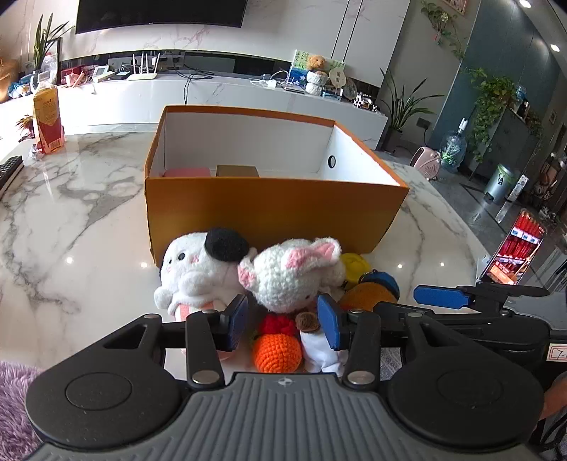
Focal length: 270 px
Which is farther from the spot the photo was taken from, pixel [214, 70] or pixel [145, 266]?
pixel [214, 70]
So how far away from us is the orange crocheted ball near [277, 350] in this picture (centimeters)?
19.7cm
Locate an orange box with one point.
[273, 209]
